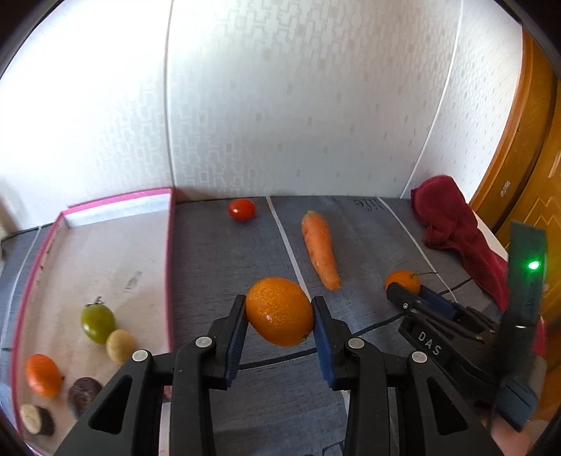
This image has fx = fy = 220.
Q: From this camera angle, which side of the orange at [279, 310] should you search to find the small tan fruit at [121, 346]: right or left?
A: Left.
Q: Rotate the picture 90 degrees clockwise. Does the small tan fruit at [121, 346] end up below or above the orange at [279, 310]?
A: Above.
